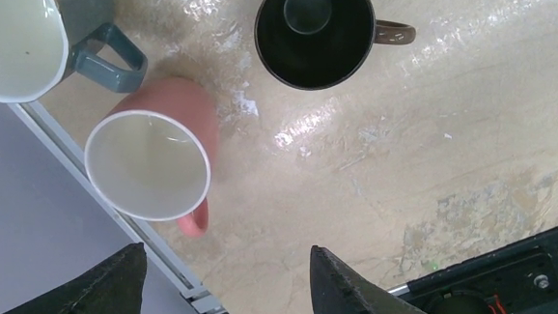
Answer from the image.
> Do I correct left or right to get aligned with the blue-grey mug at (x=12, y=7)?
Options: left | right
left
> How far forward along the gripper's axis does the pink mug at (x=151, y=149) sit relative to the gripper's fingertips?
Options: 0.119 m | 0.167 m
0.167 m
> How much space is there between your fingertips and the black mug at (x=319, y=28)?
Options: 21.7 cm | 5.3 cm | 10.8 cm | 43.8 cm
21.7 cm
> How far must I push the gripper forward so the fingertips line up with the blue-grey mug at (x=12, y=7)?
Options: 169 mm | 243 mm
169 mm
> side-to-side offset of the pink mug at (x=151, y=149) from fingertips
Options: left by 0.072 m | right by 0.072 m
left by 0.072 m
